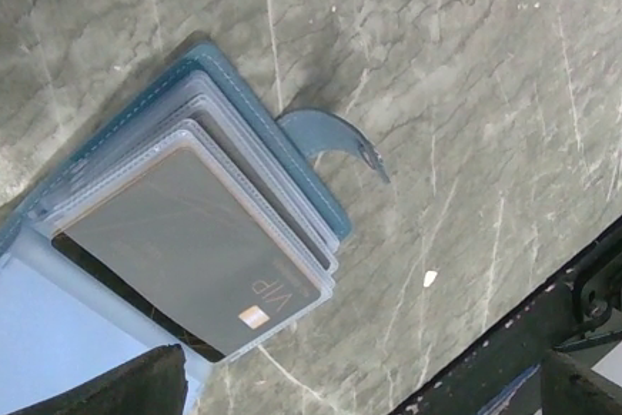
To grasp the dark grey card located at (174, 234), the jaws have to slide left.
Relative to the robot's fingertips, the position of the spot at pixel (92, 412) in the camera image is lower.
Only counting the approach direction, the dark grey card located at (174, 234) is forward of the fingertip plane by 62 mm.
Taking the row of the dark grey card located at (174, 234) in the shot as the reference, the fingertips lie below it.
